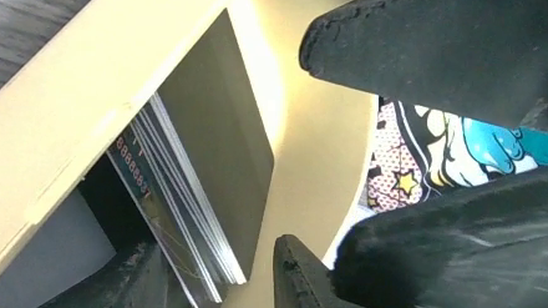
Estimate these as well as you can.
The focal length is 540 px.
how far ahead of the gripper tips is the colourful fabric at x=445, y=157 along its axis Roughly 13.6 cm.
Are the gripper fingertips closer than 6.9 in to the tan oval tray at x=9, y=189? yes
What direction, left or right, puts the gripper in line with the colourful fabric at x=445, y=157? Right, as far as I can tell.
